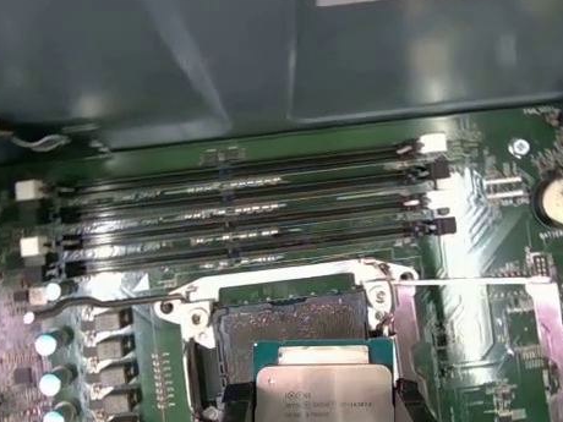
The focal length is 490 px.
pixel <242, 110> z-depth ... 16cm.
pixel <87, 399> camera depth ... 19cm.
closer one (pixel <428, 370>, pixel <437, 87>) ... Pixel <437, 87>.
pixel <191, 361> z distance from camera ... 19cm.
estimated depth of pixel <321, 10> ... 9cm.
